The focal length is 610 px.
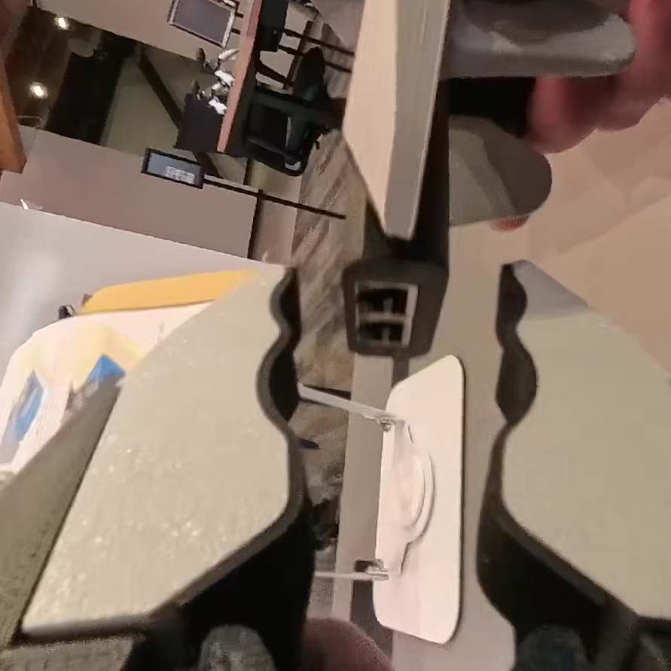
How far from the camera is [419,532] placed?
1.673ft

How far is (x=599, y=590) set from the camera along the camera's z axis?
6.2cm

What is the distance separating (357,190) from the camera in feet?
12.20

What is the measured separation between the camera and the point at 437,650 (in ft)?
1.52

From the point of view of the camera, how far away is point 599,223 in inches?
14.27

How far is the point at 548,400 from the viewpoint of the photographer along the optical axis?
0.282 feet

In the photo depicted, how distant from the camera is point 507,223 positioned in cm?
18.9
